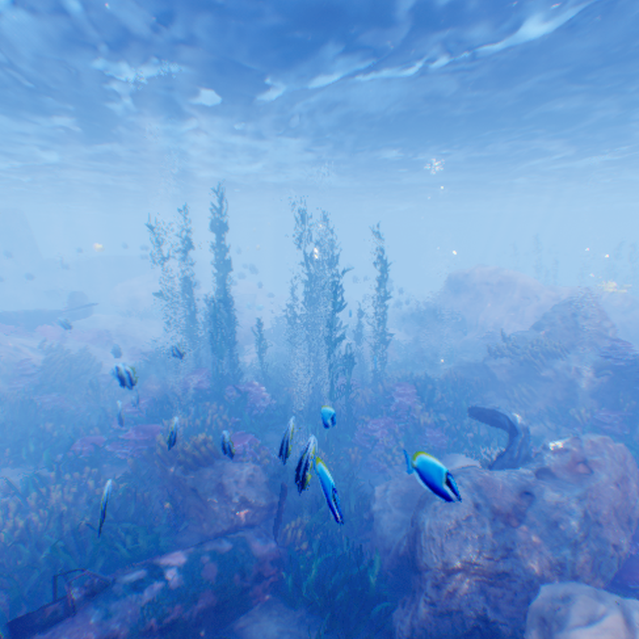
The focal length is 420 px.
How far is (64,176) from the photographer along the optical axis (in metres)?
33.4

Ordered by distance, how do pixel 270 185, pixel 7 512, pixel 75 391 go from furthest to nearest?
pixel 270 185, pixel 75 391, pixel 7 512

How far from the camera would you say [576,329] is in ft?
52.6

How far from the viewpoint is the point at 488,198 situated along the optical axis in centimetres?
4811

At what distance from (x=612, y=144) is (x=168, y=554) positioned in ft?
101

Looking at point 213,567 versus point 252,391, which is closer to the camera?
point 213,567

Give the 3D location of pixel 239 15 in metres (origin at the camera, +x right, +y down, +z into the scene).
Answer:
(-2.17, -8.26, 11.71)

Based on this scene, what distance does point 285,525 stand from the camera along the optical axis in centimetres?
958

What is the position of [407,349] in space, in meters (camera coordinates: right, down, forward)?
(5.82, 2.05, 27.65)

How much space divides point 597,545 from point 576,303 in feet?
37.5

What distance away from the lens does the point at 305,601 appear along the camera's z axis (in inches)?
298

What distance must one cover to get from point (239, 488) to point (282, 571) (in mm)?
2407

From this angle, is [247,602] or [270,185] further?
[270,185]

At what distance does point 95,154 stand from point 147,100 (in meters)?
11.2

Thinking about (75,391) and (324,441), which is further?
(75,391)

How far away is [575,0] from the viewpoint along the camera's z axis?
36.6 ft

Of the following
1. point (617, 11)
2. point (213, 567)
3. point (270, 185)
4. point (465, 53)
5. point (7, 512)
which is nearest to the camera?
point (213, 567)

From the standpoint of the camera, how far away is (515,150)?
26.5 m

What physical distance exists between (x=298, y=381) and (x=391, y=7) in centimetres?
1370

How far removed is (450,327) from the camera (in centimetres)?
2709

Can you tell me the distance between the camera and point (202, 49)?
1355 cm

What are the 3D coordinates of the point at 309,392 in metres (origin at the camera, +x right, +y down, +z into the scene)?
(-0.45, 3.25, 18.27)

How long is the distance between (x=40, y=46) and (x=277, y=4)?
784cm
